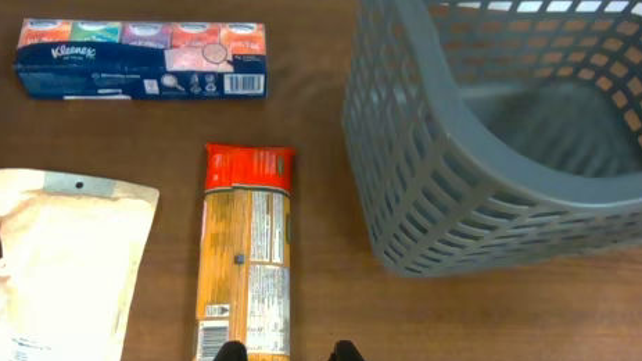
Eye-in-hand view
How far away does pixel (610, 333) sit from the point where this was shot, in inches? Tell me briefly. Roughly 18.5 in from the viewpoint.
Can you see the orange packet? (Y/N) Y
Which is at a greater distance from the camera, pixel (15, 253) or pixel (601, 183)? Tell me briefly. Pixel (15, 253) sits farther back.
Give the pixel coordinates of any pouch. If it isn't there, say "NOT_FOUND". (45, 296)
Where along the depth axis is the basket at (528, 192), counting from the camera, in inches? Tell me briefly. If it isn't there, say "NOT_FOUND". Looks like 7.7 in.
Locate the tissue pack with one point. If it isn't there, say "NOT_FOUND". (142, 72)
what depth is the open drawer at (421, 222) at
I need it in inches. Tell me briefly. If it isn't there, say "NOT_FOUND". NOT_FOUND
